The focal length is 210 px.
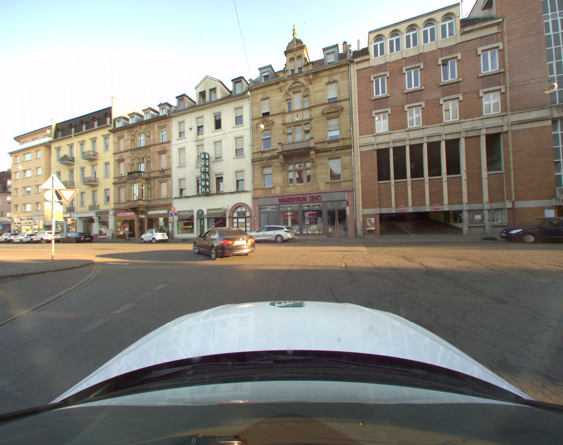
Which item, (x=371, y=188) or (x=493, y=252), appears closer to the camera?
(x=493, y=252)

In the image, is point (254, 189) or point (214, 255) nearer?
point (214, 255)

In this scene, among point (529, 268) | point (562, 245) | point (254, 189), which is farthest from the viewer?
point (254, 189)

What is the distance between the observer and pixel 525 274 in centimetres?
551

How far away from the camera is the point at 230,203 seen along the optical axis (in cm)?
2482

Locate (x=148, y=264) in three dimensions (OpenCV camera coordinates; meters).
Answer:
(-5.66, 1.77, 9.27)

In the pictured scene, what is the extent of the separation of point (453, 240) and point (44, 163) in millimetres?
60436

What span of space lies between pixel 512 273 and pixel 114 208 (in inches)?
1591

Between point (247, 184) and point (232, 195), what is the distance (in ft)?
7.64

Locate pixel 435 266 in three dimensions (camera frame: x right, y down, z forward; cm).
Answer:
(465, 132, 642)

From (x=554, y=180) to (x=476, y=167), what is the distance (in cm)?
457

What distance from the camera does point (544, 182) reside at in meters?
15.4

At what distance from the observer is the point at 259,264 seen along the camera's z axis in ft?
26.4

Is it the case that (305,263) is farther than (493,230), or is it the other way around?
(493,230)

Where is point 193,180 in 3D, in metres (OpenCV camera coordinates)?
(-10.94, -5.21, 26.70)

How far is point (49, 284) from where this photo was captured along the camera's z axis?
6603mm

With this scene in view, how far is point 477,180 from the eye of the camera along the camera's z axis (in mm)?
16944

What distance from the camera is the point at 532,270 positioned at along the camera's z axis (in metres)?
5.76

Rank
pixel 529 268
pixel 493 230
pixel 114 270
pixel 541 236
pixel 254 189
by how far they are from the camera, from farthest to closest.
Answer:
1. pixel 254 189
2. pixel 493 230
3. pixel 541 236
4. pixel 114 270
5. pixel 529 268

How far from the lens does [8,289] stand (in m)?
6.03

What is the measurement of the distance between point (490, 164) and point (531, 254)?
14.9 m

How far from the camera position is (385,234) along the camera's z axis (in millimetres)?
20617

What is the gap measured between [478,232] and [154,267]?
22398mm
